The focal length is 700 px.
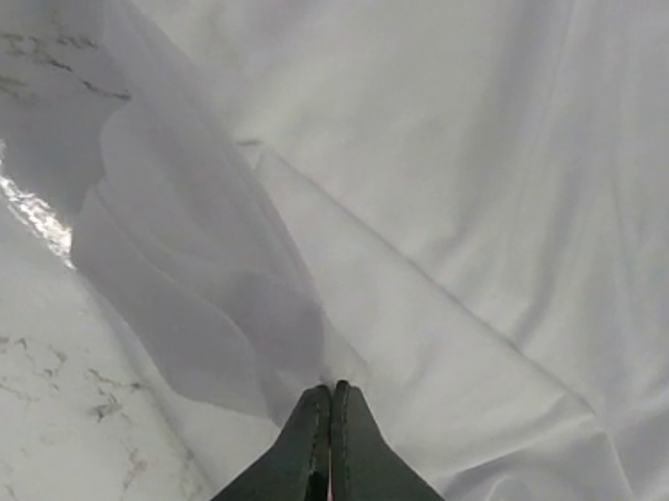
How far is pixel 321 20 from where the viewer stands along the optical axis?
0.924ft

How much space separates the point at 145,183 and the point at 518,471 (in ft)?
0.921

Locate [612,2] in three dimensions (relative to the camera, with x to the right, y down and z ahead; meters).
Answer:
(0.127, -0.112, 0.325)

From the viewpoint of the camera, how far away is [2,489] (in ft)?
0.971

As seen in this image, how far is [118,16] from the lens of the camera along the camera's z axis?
0.252 metres

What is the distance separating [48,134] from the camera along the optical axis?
26.0 centimetres

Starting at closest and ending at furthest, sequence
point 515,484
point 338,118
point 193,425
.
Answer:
point 338,118 → point 193,425 → point 515,484

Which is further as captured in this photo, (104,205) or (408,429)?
(408,429)

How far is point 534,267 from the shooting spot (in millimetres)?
360

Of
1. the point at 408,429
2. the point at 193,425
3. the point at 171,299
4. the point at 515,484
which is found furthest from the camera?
the point at 515,484

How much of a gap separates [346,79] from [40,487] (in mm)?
222

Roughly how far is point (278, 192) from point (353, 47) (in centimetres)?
6.6

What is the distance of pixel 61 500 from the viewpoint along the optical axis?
0.308 metres

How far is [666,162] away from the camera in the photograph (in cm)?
36.8

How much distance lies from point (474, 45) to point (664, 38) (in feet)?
0.344

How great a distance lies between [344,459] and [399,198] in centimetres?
22.7

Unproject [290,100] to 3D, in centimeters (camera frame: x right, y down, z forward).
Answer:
(-1.8, -6.0, 28.7)

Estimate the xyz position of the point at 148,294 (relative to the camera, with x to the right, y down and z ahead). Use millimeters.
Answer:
(-72, 17, 269)

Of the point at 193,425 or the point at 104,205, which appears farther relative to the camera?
the point at 193,425

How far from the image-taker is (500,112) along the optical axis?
12.73 inches

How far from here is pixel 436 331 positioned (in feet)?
1.154

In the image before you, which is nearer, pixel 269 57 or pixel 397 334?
pixel 269 57
